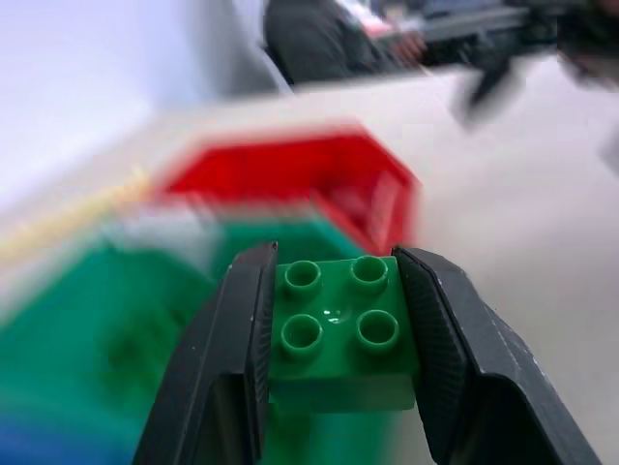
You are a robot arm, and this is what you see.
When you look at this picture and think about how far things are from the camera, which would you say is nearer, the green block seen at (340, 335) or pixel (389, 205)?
the green block seen at (340, 335)
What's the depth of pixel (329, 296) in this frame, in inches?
3.5 inches
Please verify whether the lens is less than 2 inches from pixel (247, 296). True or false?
false
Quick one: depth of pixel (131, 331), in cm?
21.7 centimetres
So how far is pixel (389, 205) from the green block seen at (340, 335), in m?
0.195 metres
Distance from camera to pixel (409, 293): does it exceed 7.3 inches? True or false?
false
